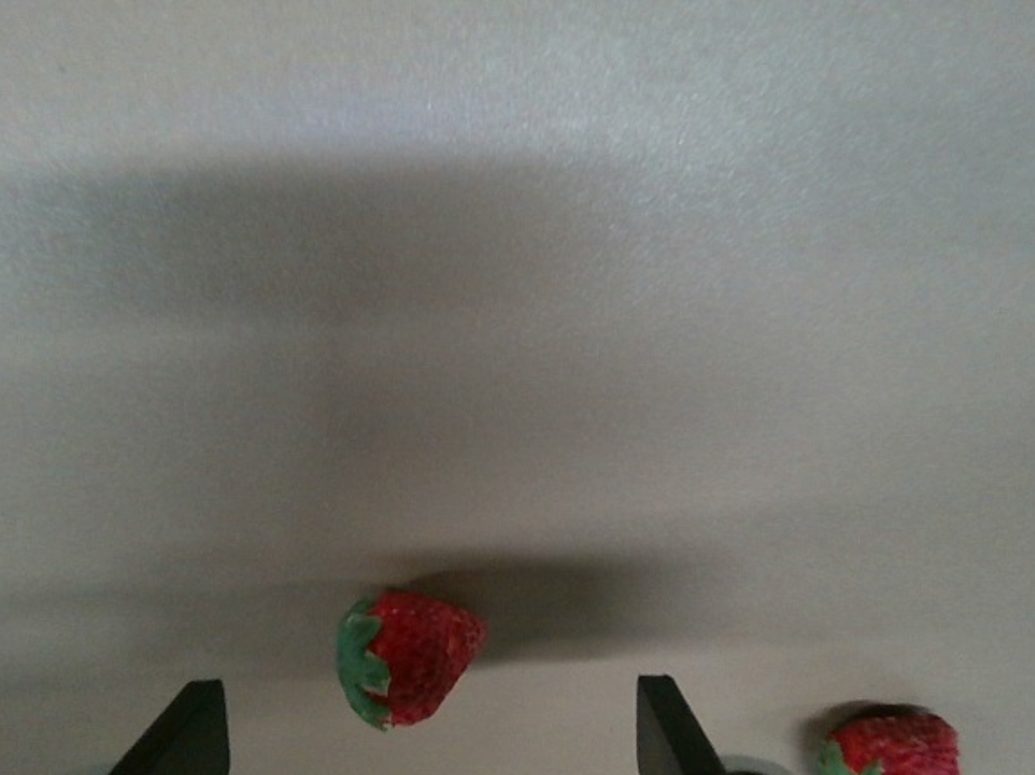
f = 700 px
[request] I'd like to know the width of the strawberry seen at 408,644. In mm, please. A rough figure will do.
[reply] 31 mm
[request] distance from camera to the strawberry seen at 408,644 in mm? A rough figure will do.
[reply] 166 mm
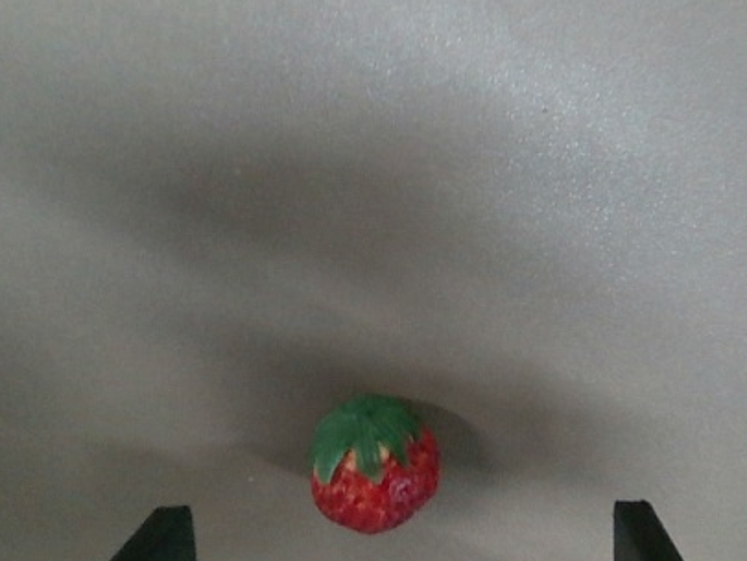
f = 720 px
[request] distance from camera to the strawberry in mm? A rough figure will do.
[reply] 162 mm
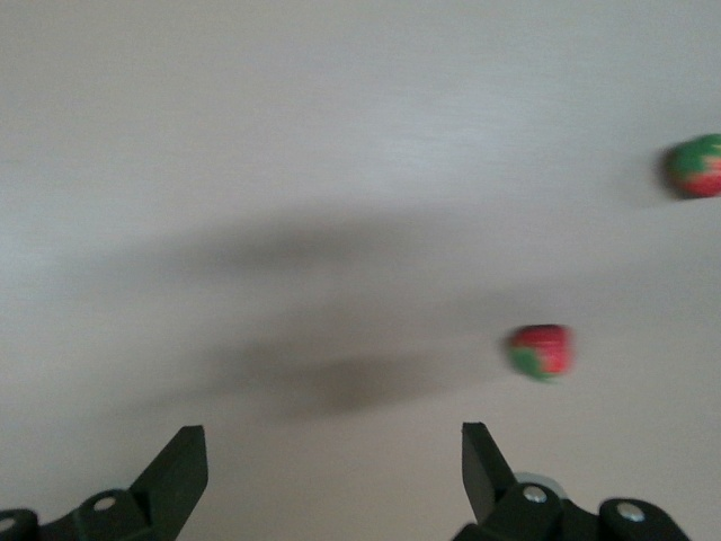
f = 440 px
[request] distance from camera to the small red strawberry seen at 539,348 in mm? A rough figure will do.
[reply] 245 mm
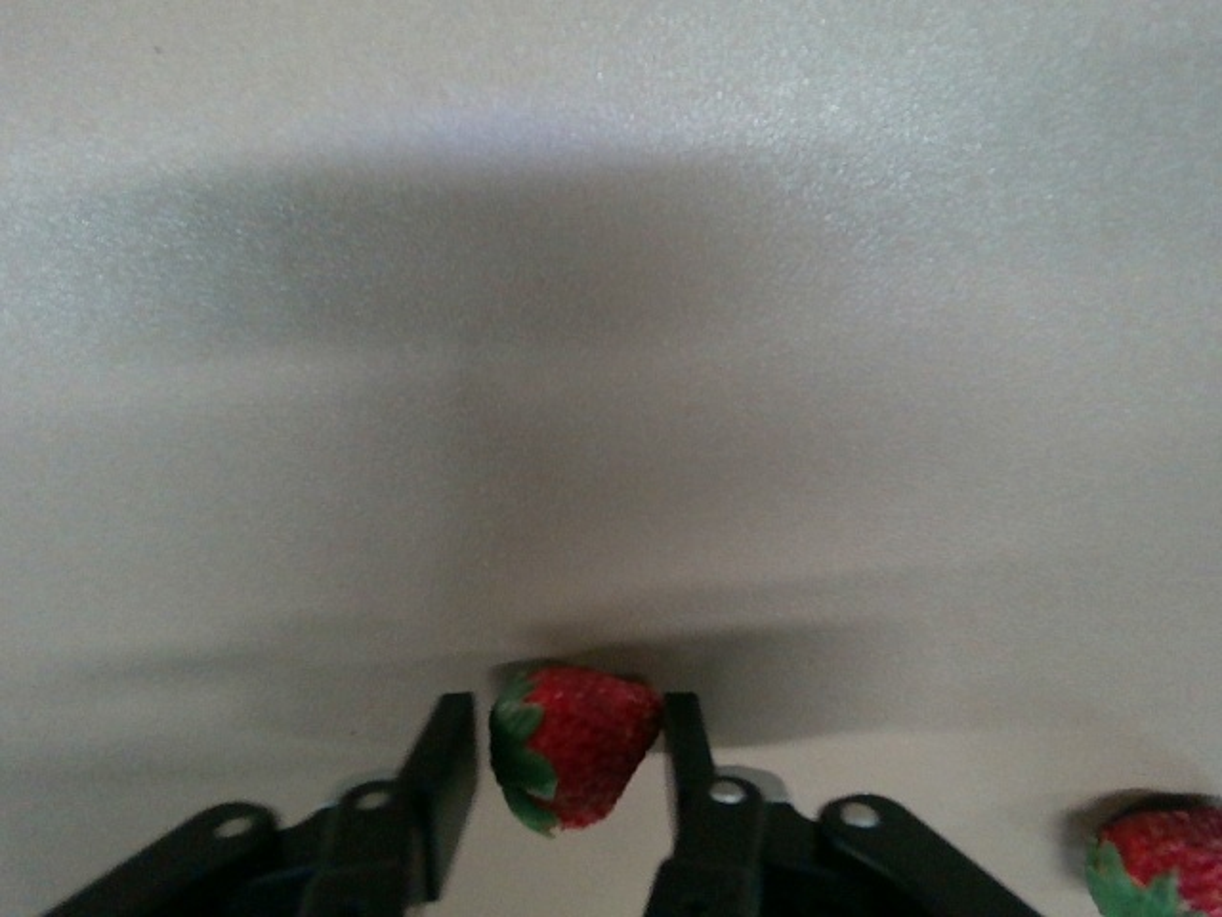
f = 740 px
[request] distance from camera to the red strawberry seen at 575,730 in mm? A rough figure will do.
[reply] 141 mm
